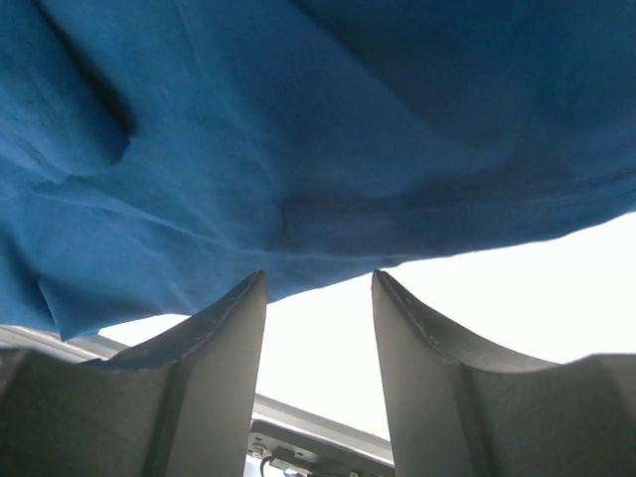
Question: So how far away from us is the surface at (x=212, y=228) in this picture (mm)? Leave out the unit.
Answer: 157

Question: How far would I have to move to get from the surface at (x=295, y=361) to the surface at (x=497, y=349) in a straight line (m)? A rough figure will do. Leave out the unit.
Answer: 0.18

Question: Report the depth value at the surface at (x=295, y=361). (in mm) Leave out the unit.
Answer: 247

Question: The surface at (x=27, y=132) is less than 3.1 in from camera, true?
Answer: no

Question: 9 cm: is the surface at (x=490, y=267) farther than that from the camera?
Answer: yes

